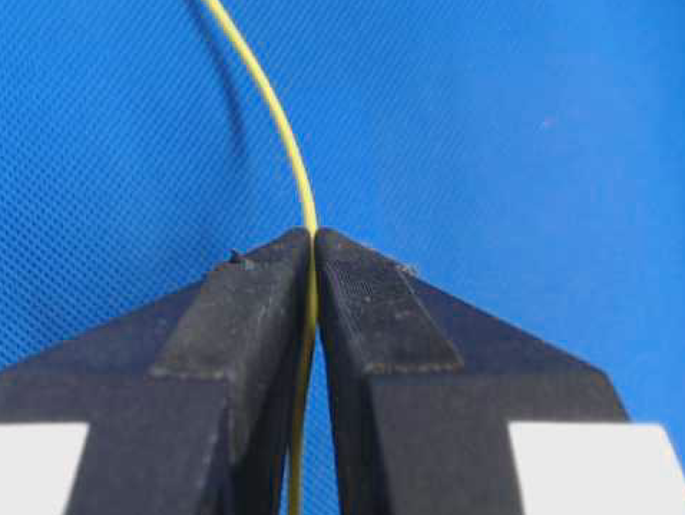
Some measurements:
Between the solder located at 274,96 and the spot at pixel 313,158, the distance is 1.5cm.
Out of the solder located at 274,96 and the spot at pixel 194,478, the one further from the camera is the solder located at 274,96.
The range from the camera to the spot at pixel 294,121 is 17.6cm.
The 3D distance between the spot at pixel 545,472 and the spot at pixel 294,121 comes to 11.9cm.
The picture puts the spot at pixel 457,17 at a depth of 19.2cm.
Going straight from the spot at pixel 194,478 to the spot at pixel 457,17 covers 14.7cm.
